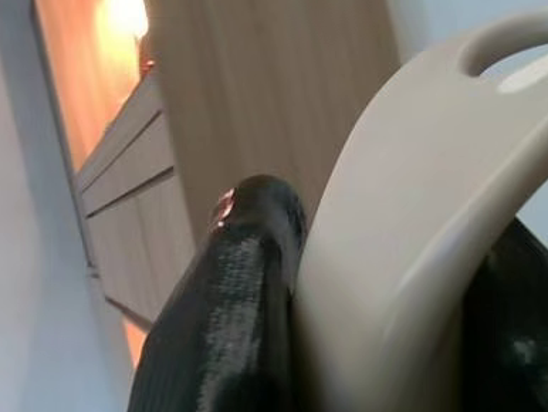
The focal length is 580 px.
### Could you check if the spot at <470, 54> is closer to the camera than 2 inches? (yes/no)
No.

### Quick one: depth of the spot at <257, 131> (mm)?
880 millimeters.

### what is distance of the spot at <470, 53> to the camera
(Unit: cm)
7.0 centimeters.

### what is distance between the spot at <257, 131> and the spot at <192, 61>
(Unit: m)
0.141 meters.

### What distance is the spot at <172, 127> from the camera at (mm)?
840 millimeters.

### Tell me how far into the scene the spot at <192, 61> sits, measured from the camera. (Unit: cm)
85.1 centimeters.

